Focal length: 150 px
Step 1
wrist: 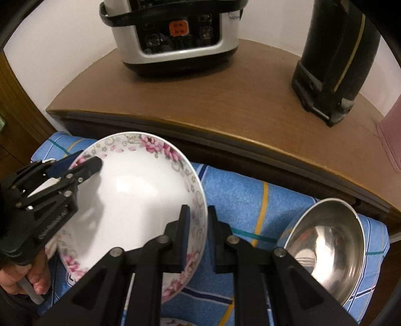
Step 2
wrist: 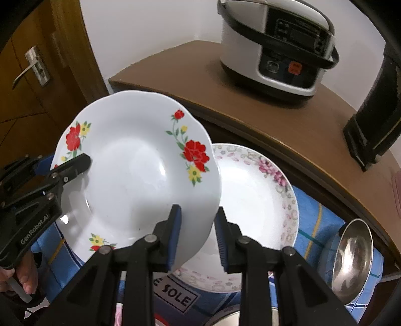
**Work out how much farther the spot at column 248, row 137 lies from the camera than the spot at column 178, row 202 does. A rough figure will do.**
0.06 m

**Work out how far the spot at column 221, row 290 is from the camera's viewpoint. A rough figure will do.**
0.10 m

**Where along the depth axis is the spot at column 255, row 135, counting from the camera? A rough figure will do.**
0.18 m

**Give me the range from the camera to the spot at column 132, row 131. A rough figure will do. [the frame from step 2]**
0.13 m

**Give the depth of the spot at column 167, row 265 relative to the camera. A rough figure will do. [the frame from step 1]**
0.07 m

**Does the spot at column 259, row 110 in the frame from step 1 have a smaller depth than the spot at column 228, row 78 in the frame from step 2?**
yep

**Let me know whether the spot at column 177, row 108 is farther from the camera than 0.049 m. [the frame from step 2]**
yep

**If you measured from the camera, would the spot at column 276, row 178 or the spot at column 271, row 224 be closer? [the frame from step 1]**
the spot at column 271, row 224

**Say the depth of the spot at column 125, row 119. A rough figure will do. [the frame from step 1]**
0.18 m

